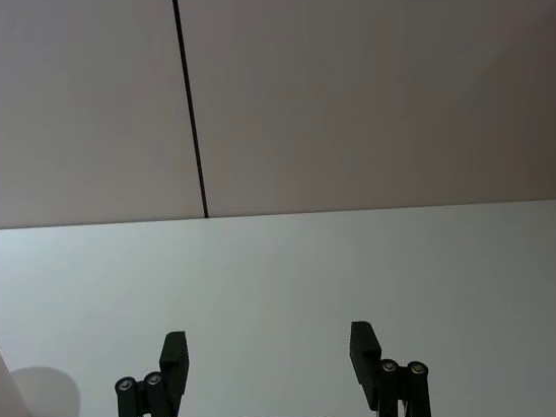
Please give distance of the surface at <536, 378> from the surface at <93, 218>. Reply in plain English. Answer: The distance from the surface at <536, 378> to the surface at <93, 218> is 48.2 cm.
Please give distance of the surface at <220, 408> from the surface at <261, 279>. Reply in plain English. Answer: The distance from the surface at <220, 408> to the surface at <261, 279> is 13.6 cm.
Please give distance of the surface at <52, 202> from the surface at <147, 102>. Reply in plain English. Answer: The distance from the surface at <52, 202> to the surface at <147, 102> is 18.0 cm.
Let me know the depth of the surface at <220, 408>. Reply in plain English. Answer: The surface at <220, 408> sits 30.8 cm from the camera.
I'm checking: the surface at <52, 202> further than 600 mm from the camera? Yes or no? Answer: No.
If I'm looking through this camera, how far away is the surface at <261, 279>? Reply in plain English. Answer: The depth of the surface at <261, 279> is 41.1 cm.
